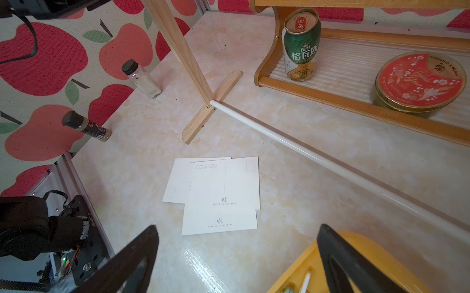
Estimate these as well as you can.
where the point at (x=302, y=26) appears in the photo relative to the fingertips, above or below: Above.
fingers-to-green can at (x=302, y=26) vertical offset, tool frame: Up: 12.6 centimetres.
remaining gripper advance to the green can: 26.3 centimetres.
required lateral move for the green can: Right.
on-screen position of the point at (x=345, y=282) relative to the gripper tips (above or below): Below.
